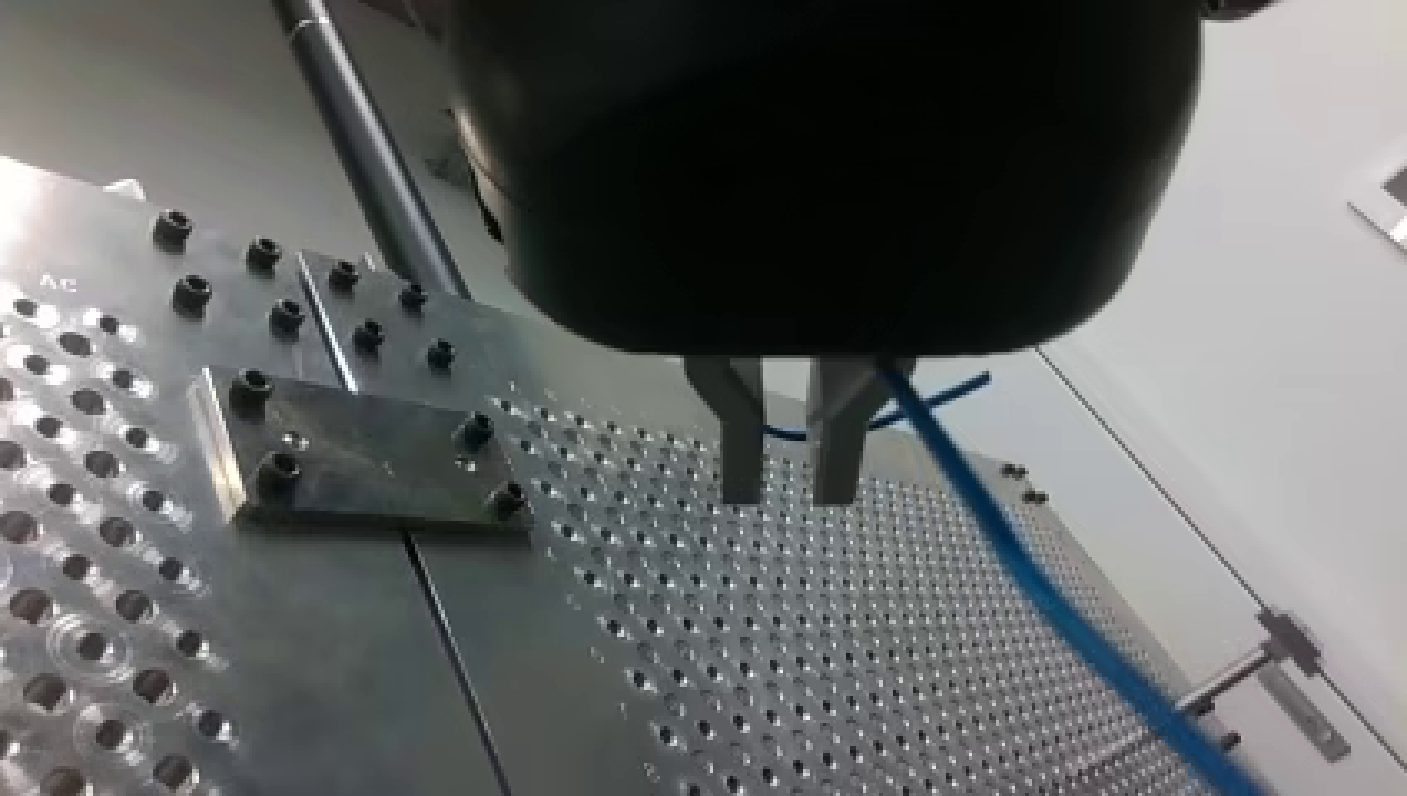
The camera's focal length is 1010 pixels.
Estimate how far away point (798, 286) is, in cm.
8.5
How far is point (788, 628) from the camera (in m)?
0.418
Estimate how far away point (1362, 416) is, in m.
1.147
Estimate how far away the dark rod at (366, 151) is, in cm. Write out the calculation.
Physical size ~ 2.7 cm
Opposite edges: (344, 163), (391, 140)
Size in the image = sqrt((391 - 344)**2 + (163 - 140)**2) = 52 px
Distance from the camera = focal length * physical size / size in the image = 1010 * 2.7 / 52 = 52.4 cm
